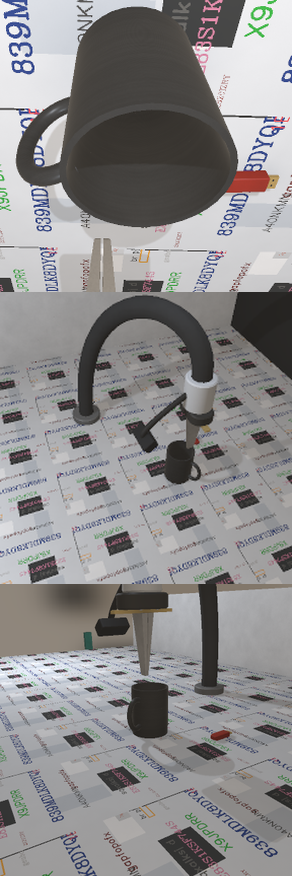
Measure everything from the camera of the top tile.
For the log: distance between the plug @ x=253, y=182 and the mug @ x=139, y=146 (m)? 0.127
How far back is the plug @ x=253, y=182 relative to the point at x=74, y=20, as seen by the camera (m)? 0.099
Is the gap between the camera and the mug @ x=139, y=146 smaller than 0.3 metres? Yes
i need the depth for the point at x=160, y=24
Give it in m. 0.181
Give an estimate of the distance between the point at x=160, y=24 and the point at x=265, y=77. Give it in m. 0.094
